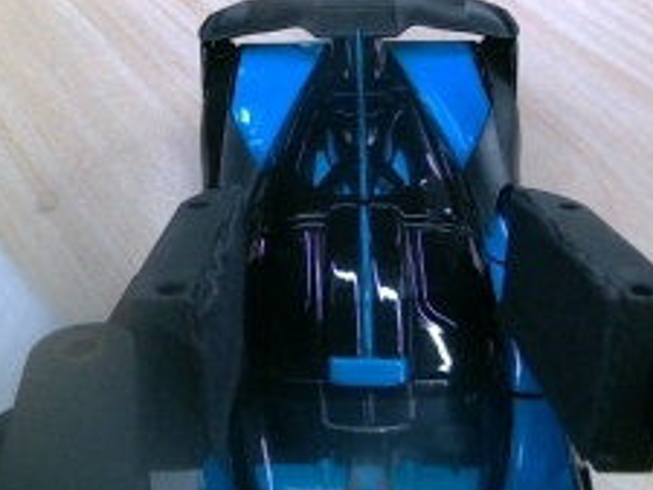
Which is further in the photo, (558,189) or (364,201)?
(558,189)

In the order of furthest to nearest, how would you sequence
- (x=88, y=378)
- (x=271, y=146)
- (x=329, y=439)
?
1. (x=271, y=146)
2. (x=329, y=439)
3. (x=88, y=378)

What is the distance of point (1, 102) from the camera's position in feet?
0.549

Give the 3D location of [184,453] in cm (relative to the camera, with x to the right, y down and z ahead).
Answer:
(-1.6, 2.3, 7.2)

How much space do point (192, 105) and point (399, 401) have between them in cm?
11.0

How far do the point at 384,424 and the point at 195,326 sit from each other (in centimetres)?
3.0

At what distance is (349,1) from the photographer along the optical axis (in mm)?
128

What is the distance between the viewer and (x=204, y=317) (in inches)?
2.77

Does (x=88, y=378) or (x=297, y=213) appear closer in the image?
(x=88, y=378)

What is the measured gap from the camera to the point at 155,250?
0.077m

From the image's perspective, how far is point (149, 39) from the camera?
0.178m

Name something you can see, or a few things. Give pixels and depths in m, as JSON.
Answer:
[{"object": "toy car", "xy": [361, 334], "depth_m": 0.085}]

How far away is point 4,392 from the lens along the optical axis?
11.1 cm

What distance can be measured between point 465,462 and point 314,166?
48 mm

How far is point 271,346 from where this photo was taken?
88 mm

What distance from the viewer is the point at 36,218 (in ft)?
0.487

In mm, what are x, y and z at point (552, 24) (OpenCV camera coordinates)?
(66, -64, 180)

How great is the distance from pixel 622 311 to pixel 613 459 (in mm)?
19
